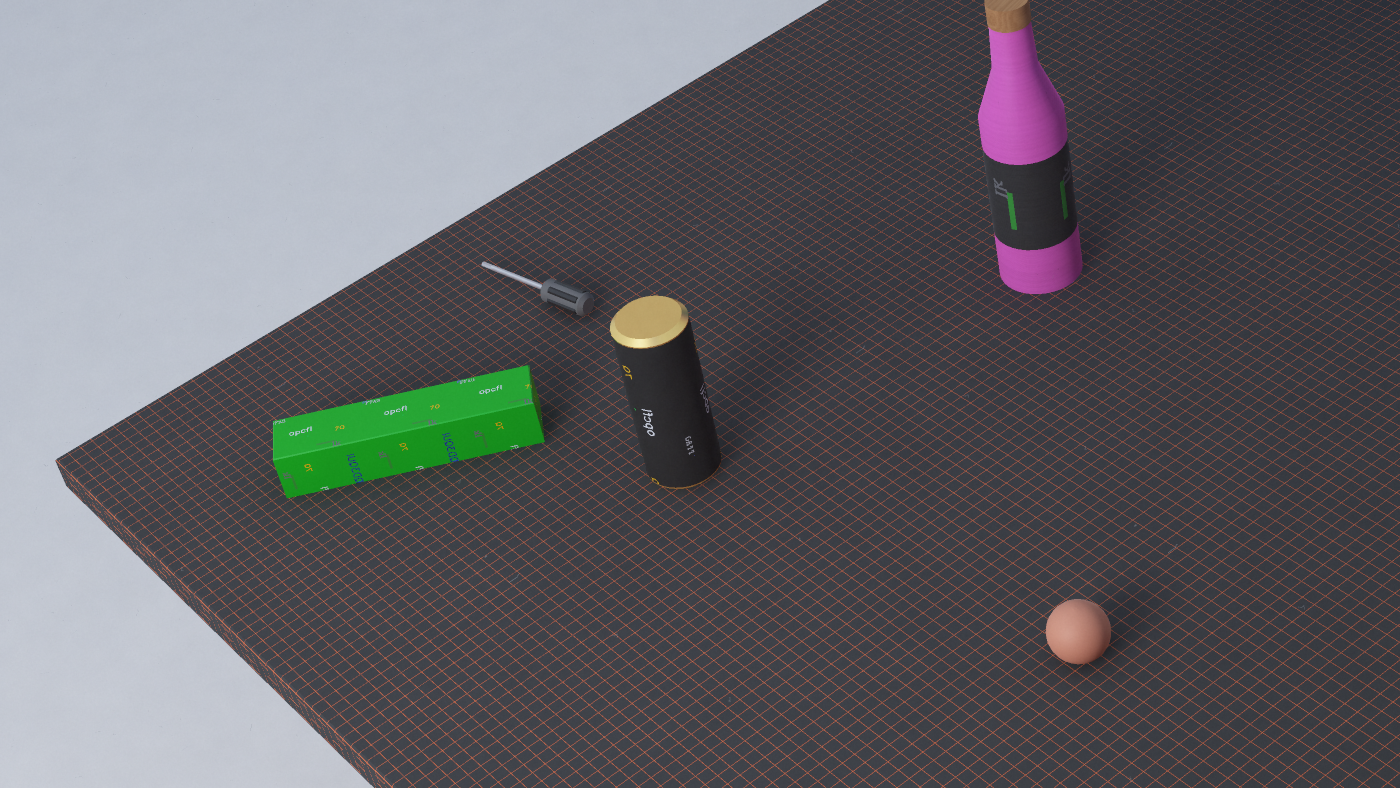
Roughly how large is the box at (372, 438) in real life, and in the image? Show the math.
Physical size: about 19.1 cm
Edge pixels: (273, 461), (539, 402)
Size in pixels = sqrt((539 - 273)^2 + (461 - 402)^2) = 272 px
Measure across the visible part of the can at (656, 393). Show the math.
Physical size: about 5.2 cm
Edge pixels: (628, 401), (704, 382)
Size in pixels = sqrt((704 - 628)^2 + (401 - 382)^2) = 78 px
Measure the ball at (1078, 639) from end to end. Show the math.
Physical size: about 3.9 cm
Edge pixels: (1078, 599), (1078, 663)
Size in pixels = 663 - 599 = 64 px
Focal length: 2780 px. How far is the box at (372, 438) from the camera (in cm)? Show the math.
Distance from the camera = focal length * physical size / size in pixels = 2780 * 19.1 / 272 = 195.2 cm
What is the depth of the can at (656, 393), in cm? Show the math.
Distance from the camera = focal length * physical size / size in pixels = 2780 * 5.2 / 78 = 185.3 cm
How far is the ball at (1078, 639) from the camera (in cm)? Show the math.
Distance from the camera = focal length * physical size / size in pixels = 2780 * 3.9 / 64 = 169.4 cm
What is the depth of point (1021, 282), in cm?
199.5
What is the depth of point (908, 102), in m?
2.208
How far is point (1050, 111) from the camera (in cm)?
190.9
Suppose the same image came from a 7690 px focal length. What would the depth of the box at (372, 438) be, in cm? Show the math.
Distance from the camera = focal length * physical size / size in pixels = 7690 * 19.1 / 272 = 540.0 cm
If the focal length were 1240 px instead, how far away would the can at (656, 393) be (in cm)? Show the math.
Distance from the camera = focal length * physical size / size in pixels = 1240 * 5.2 / 78 = 82.7 cm
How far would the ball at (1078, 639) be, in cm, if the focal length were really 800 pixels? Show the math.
Distance from the camera = focal length * physical size / size in pixels = 800 * 3.9 / 64 = 48.8 cm
